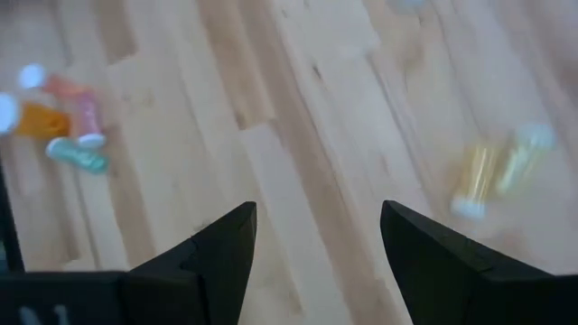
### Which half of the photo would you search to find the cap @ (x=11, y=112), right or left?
Left

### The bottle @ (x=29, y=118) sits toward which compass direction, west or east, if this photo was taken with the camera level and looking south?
East

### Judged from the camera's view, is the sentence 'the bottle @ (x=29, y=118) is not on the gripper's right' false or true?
True

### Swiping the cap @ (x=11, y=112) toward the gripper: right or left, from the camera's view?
Right

